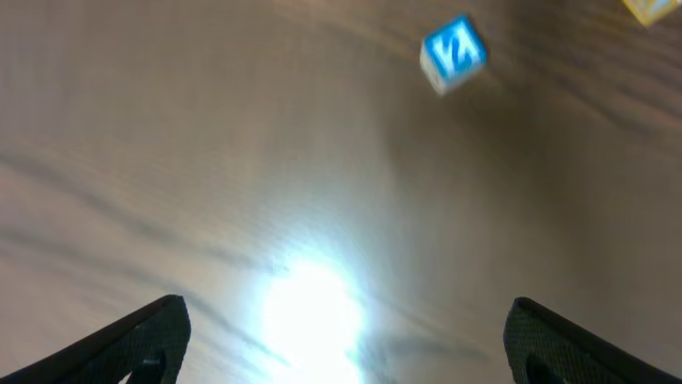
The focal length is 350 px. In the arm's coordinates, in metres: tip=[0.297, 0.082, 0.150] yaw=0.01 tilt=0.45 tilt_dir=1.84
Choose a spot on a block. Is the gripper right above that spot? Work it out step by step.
Block: at (453, 57)
Spot straight below the gripper: (370, 235)
Gap right in the picture: about 0.052 m
Gap up in the picture: about 0.115 m
Picture right, in the arm's axes = (cos(yaw), sin(yaw)) = (cos(0.01), sin(0.01)) = (1.000, 0.010)
Picture up, in the arm's axes = (-sin(yaw), cos(yaw)) = (-0.010, 1.000)
Move = gap right * picture right + gap up * picture up = 0.052 * (1.000, 0.010) + 0.115 * (-0.010, 1.000) = (0.051, 0.116) m
New position = tip + move = (0.297, 0.082) + (0.051, 0.116) = (0.348, 0.198) m
Length of the move = sqrt(0.051^2 + 0.116^2) = 0.127 m
Lined up (within 0.02 m)? 0.127 >= 0.02, so no
